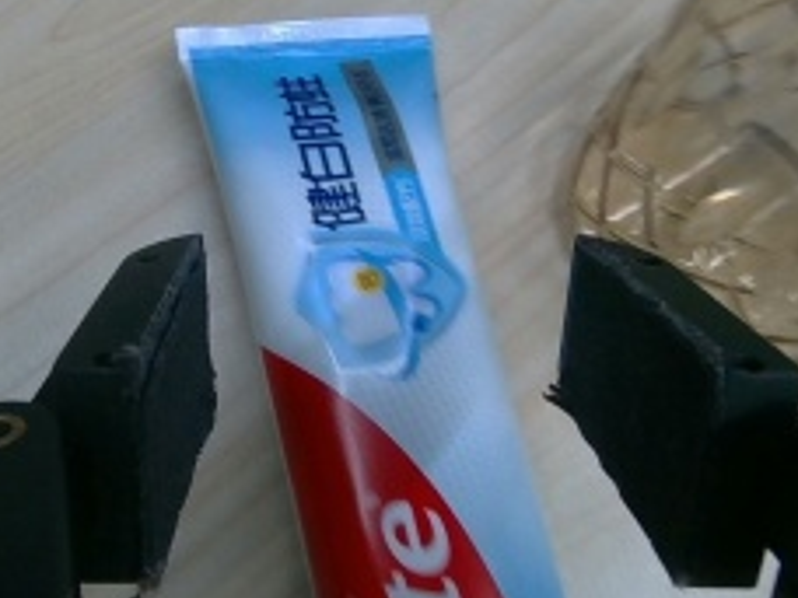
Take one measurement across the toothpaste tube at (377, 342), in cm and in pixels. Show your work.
Physical size ≈ 4.1 cm
Edges: (266, 369), (484, 317)
Size in pixels = √((484 − 266)² + (369 − 317)²) = 224 px
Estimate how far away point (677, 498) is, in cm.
7.6
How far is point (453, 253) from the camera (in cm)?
14.3
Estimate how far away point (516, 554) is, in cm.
11.8
